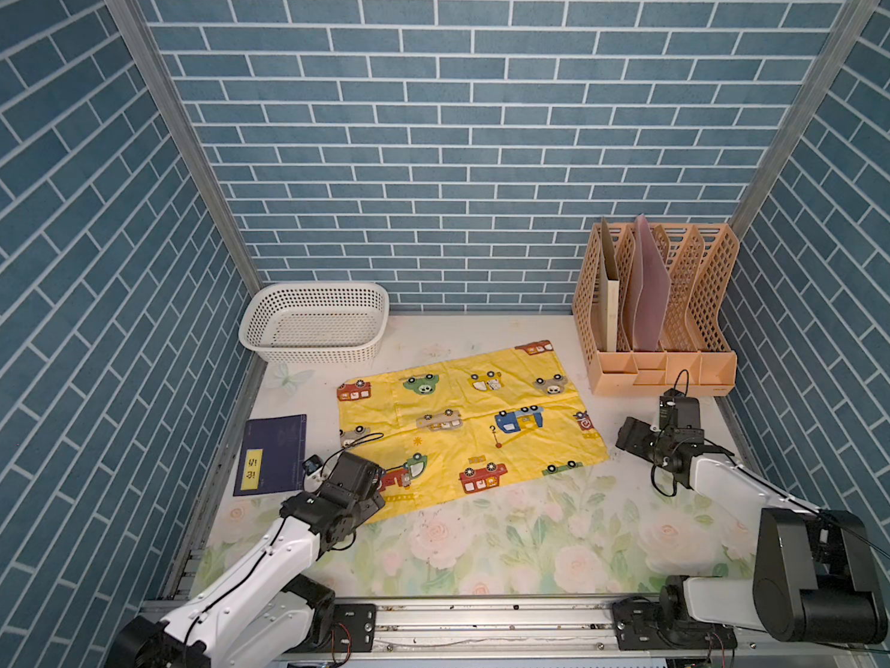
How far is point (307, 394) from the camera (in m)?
1.07
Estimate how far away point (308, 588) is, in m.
0.67
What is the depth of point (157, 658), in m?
0.44
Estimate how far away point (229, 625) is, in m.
0.45
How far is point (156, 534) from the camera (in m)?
0.81
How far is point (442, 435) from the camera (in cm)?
98.3
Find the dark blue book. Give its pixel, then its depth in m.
(269, 462), 0.939 m
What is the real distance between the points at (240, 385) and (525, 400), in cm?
72.3
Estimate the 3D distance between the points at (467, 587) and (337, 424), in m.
0.45
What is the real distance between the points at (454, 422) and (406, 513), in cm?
22.5
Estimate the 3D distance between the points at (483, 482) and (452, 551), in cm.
14.9
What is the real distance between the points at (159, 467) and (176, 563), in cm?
20.7
